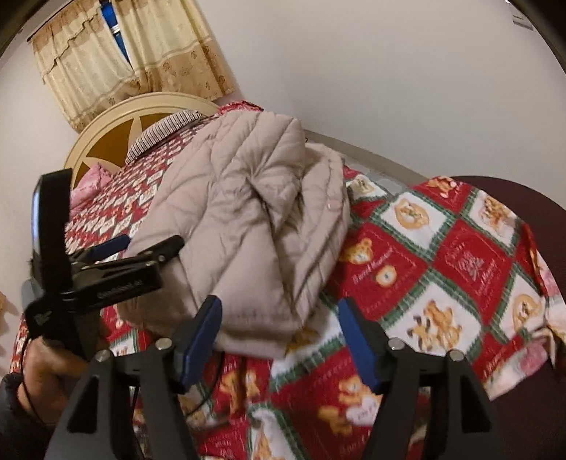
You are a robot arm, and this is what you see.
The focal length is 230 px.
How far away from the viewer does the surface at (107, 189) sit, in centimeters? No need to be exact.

around 108 centimeters

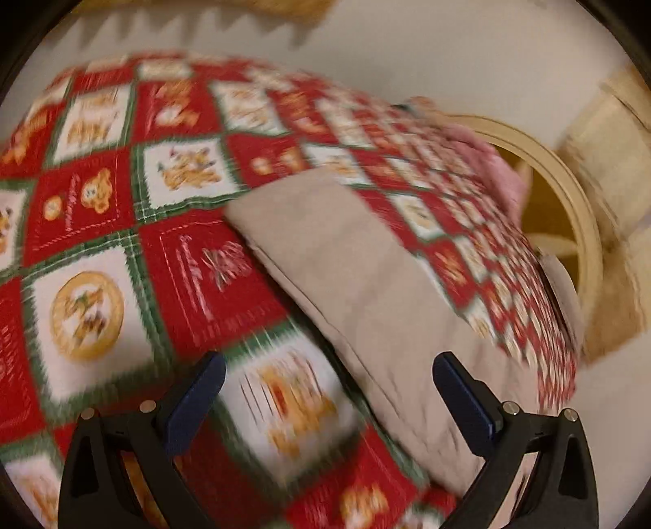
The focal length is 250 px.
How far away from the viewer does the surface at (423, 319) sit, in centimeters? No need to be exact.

around 20 centimeters

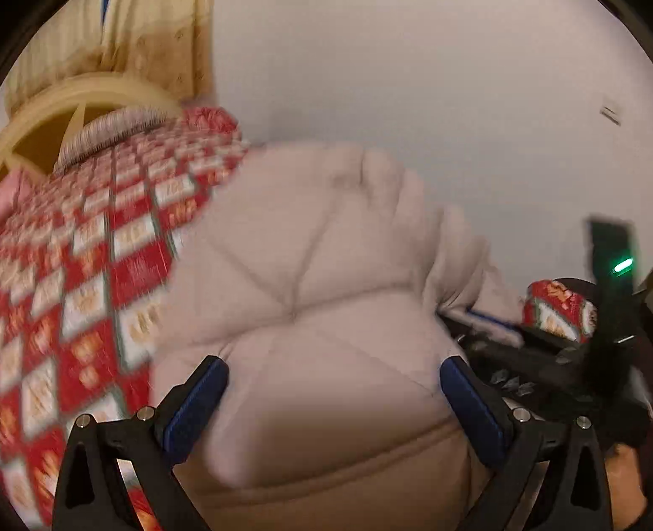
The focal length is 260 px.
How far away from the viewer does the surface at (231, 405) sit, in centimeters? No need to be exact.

around 8 centimeters

